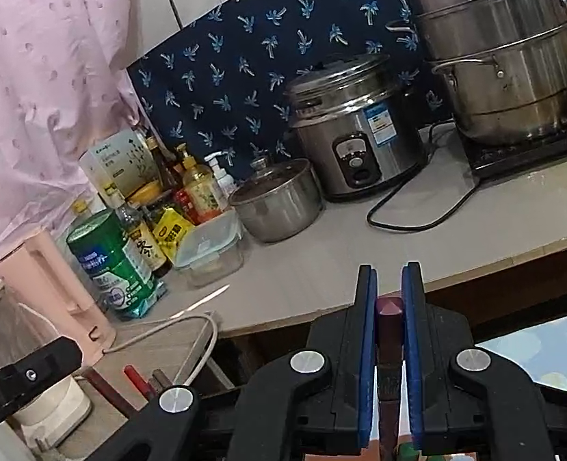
> Depth to the dark brown chopstick at (388, 330), please. [centimeters] Number only.
9.9
> what is distance of the surface at (74, 245) to the camera
[centimeters] Number only.
77.6
> Please estimate how far the surface at (74, 245) lies from the dark brown chopstick at (388, 330). [centimeters] Number only.
81.1
> Estimate the true distance between the surface at (265, 37) and the surface at (559, 69). [centimeters] Number only.
71.4
> Is the surface at (460, 169) in front of the surface at (265, 37), as seen from the camera? (yes/no)
yes
> How far off is the surface at (356, 74) from whoever took this picture (centimeters)? Number only.
74.4
> Estimate the distance that separates the surface at (460, 169) and the surface at (356, 74). [centimeters] Number only.
27.1
